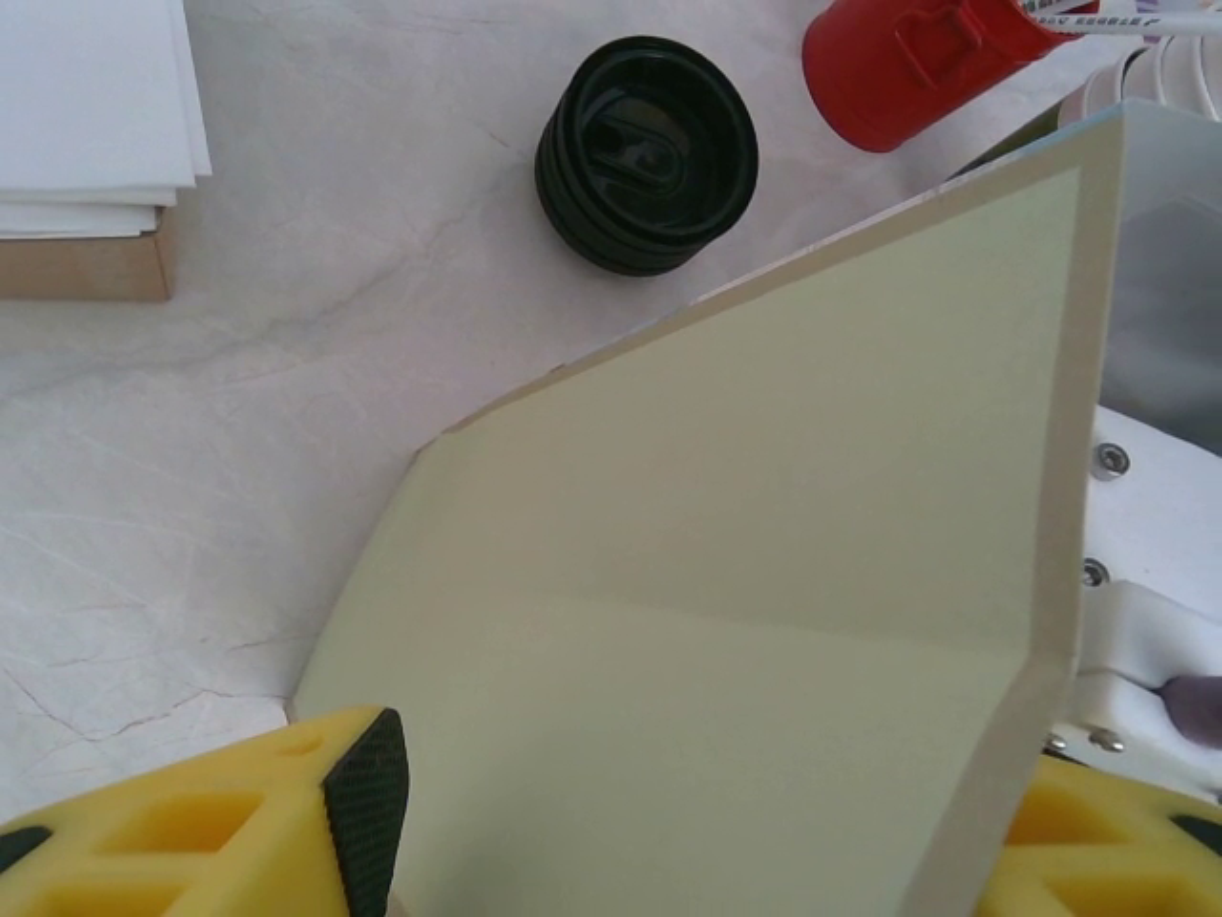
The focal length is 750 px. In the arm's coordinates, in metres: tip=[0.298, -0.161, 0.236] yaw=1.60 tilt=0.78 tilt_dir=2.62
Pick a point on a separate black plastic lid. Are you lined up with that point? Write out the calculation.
Separate black plastic lid: pixel (646, 167)
Where the gripper would land if lowered vertically: (606, 744)
Offset right in the picture ≈ 0.109 m
Offset up in the picture ≈ 0.204 m
Picture right, in the arm's axes = (cos(yaw), sin(yaw)) = (cos(1.60), sin(1.60)) = (-0.029, 1.000)
Picture up, in the arm's axes = (-sin(yaw), cos(yaw)) = (-1.000, -0.029)
Move = offset right × picture right + offset up × picture up = 0.109 × (-0.029, 1.000) + 0.204 × (-1.000, -0.029) = (-0.207, 0.103) m
New position = tip + move = (0.298, -0.161) + (-0.207, 0.103) = (0.091, -0.058) m
Length of the move = √((-0.207)² + 0.103²) = 0.231 m
Lined up (within 0.02 m)? 0.231 ≥ 0.02, so no
